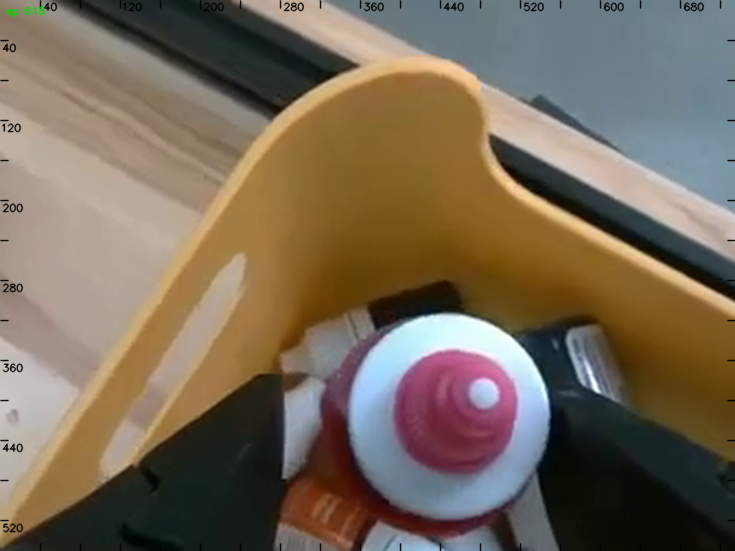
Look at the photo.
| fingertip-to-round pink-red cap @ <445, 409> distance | 0.7 in |
